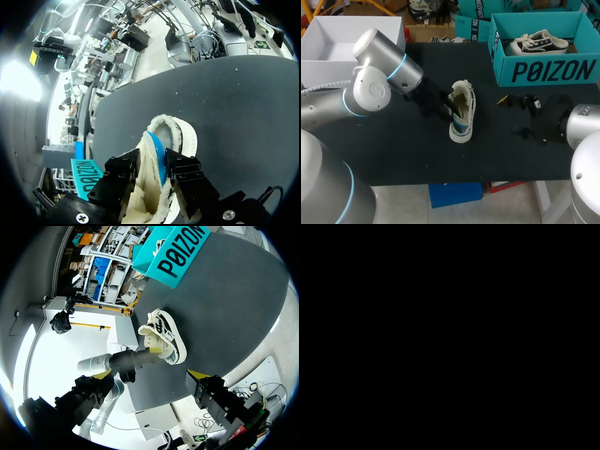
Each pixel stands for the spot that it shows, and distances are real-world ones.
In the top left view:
**Question:** distance between point (218, 66) and point (187, 134)? Roughly is fine.
**Answer:** approximately 0.13 metres

**Question:** Can you tell how far point (144, 98) is from the camera? Roughly is fine.
**Answer:** approximately 0.25 metres

**Question:** Camera-wise, point (147, 42) or point (205, 131), which is closer?
**Answer:** point (205, 131)

